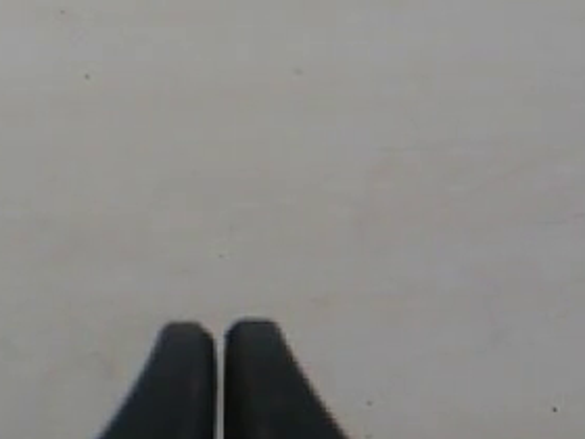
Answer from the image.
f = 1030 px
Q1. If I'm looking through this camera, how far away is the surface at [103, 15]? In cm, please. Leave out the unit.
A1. 53.5

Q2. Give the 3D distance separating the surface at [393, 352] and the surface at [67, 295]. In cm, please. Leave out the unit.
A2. 11.9

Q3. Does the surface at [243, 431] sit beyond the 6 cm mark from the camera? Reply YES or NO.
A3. YES

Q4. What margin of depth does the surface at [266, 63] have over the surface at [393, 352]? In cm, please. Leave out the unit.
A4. 14.1

